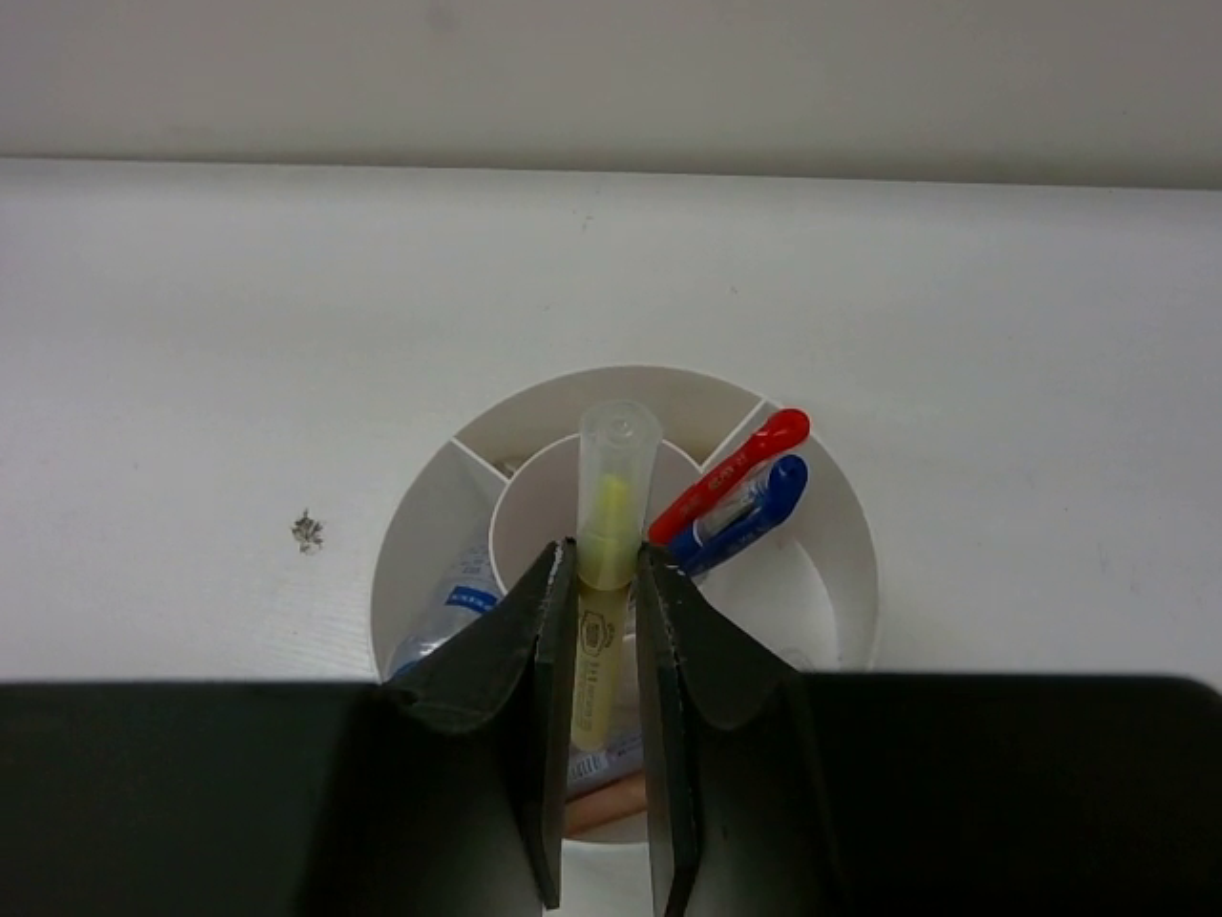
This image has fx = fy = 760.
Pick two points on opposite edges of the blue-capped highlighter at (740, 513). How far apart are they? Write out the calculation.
Physical span ≈ 1.2 cm
Edges: (727, 497), (759, 537)
Span in the image = √((759 - 727)² + (537 - 497)²) = 51 px
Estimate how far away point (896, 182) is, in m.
0.424
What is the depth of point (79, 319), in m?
0.456
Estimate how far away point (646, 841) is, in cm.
18.4
